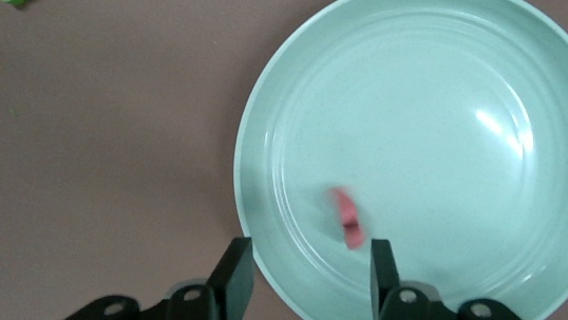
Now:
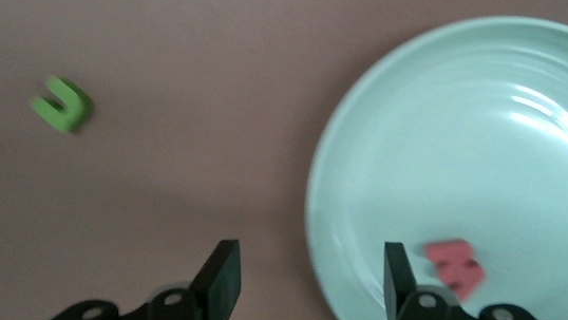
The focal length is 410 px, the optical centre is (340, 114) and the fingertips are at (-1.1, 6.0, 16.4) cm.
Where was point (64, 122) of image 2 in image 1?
out of view
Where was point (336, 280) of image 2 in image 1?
[260, 234]
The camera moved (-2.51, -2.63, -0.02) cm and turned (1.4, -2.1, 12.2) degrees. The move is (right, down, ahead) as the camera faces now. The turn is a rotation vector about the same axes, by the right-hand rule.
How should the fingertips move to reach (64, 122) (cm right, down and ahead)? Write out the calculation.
Match in image 1: out of view, so can't triangulate
Depth by eye ≈ 22.5 cm
Right of the camera ≈ -15.4 cm
Down from the camera ≈ 0.4 cm
Offset = (right, down, depth) - fingertips = (-15.4, 0.4, 22.5) - (-1.1, 6.0, 16.4) = (-14.3, -5.6, 6.1) cm
Would closing now pinch that exact spot? no
